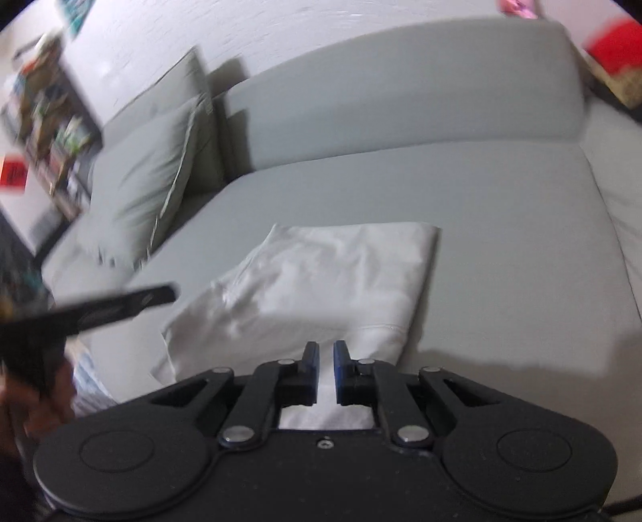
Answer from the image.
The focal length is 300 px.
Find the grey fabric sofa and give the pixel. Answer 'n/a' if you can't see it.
(502, 225)
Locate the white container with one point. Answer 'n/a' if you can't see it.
n/a
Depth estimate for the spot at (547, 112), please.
~13 inches
